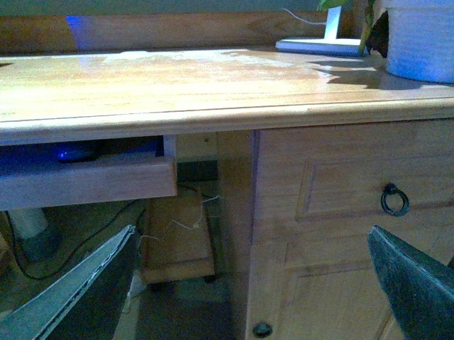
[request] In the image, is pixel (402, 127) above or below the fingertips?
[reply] above
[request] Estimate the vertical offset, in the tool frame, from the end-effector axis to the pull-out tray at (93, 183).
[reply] down: 10.6 centimetres
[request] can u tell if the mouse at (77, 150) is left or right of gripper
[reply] left
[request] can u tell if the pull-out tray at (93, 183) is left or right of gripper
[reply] left
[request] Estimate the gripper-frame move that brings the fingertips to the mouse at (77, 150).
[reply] left: 18.2 centimetres, down: 7.0 centimetres and forward: 21.8 centimetres
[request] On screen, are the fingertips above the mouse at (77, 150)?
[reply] no
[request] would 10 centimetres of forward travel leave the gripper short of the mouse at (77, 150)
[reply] yes
